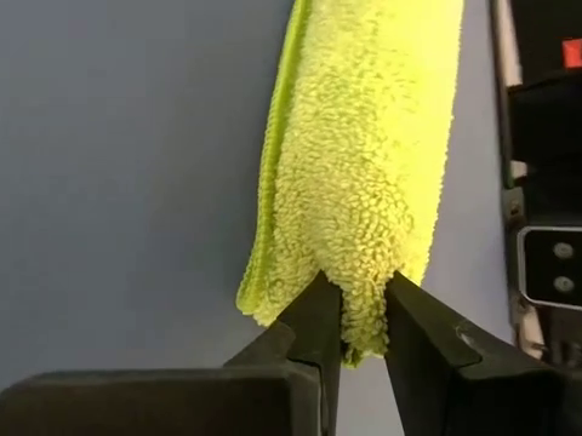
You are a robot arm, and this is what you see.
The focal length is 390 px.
Question: How far is point (256, 200) from me, looking through this camera?
Answer: 12.1 centimetres from the camera.

Question: From the camera, how far is point (325, 116)?
Answer: It's roughly 11.2 centimetres from the lens.

Question: Does the camera see point (63, 85) at a greater distance than point (480, 218)?
Answer: Nope.

Question: Please report the distance between the lens and point (415, 305).
Answer: Approximately 7.9 centimetres.

Question: what is distance between point (415, 305) and point (63, 85)
Answer: Best guess: 9.0 centimetres.

Question: Give me the range from the camera to point (53, 40).
Answer: That's 9.0 centimetres.

Question: What's the z-distance of point (109, 300) from the camera?
Answer: 9.6 centimetres.

